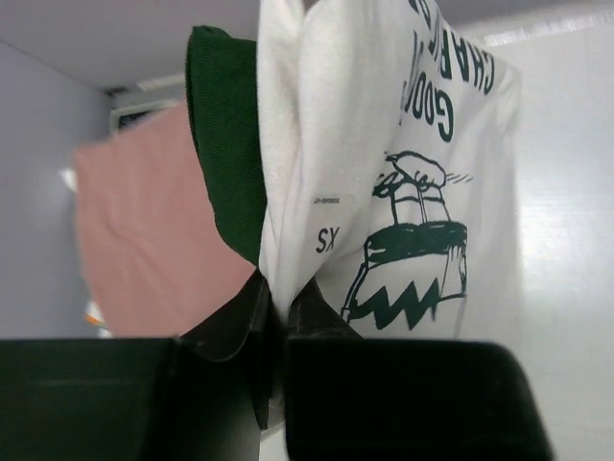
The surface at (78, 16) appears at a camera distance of 353 mm.
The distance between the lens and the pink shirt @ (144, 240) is 333 mm.
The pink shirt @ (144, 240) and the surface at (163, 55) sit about 220 mm from each other.
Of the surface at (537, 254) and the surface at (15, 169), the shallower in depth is the surface at (537, 254).
